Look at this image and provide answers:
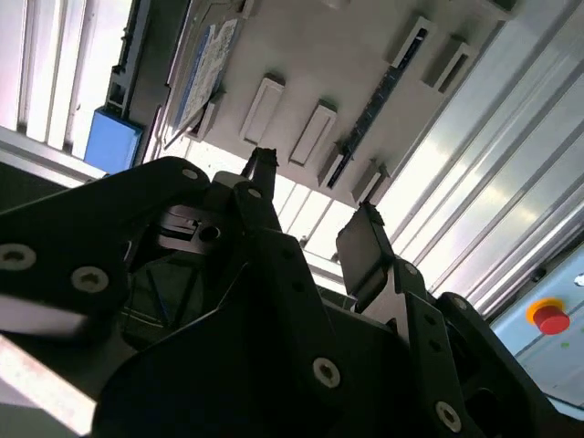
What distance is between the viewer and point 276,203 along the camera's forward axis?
35.3cm

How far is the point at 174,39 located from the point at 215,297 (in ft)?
0.331

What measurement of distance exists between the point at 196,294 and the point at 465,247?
117.8 centimetres

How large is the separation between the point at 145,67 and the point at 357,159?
0.209 meters

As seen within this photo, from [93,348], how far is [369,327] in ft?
0.198

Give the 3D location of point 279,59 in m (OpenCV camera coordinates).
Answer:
(-0.008, -0.120, 0.275)

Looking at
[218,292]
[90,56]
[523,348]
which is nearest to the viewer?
[218,292]

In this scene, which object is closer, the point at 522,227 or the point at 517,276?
the point at 522,227

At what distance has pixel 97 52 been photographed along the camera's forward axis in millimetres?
285

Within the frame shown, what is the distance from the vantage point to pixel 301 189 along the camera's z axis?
344mm

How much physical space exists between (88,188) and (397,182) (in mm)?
297

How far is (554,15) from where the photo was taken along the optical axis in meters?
0.265

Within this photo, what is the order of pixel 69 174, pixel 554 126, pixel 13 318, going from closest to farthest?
pixel 13 318
pixel 554 126
pixel 69 174

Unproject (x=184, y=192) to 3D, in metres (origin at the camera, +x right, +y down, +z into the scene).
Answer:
(-0.028, -0.007, 0.096)

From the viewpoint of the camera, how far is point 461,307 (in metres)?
0.112

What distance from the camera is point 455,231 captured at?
14.33 inches

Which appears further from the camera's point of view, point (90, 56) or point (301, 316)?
point (90, 56)

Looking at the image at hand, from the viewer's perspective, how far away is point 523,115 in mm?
303

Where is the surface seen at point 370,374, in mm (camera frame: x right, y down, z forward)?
(17, 33, 77)

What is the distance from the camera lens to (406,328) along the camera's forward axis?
3.45 inches

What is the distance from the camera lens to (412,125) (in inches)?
11.92

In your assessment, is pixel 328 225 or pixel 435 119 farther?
pixel 328 225

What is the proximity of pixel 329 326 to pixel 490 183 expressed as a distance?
322mm
